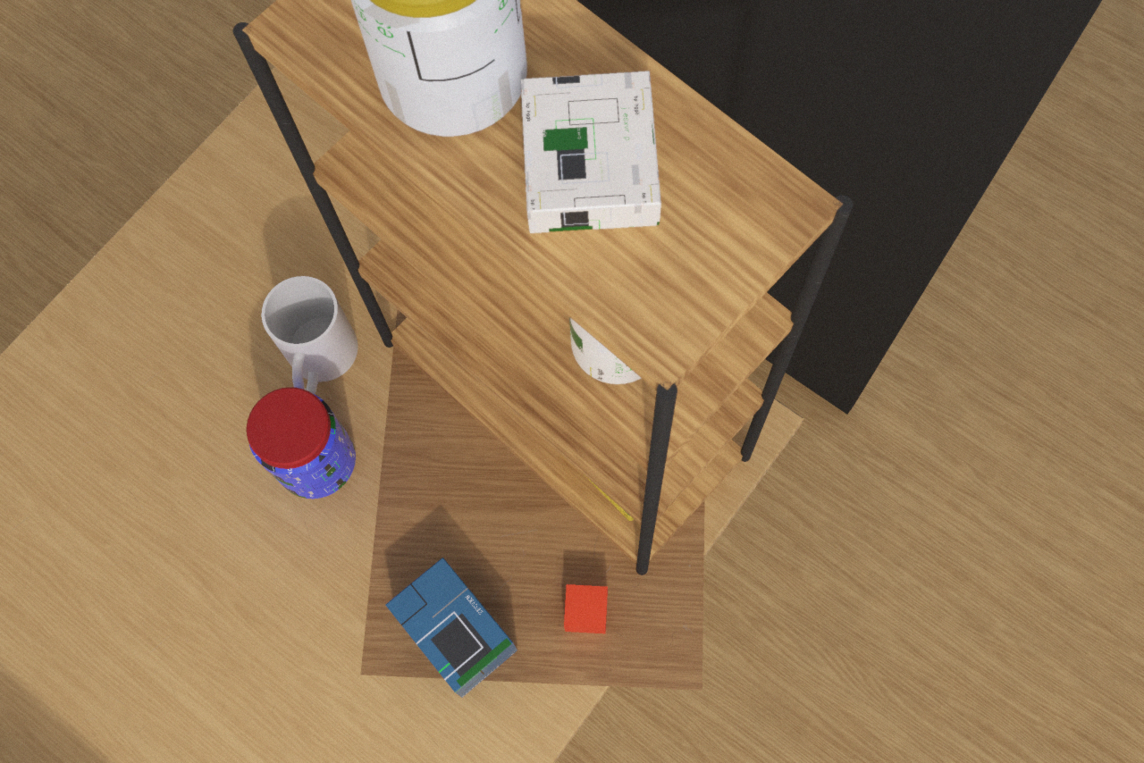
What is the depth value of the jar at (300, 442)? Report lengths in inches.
43.6 in
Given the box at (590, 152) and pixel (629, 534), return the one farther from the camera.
pixel (629, 534)
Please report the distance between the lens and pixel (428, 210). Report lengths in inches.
35.7 in
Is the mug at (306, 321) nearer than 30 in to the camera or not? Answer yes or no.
no
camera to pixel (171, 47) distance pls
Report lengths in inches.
94.1 in
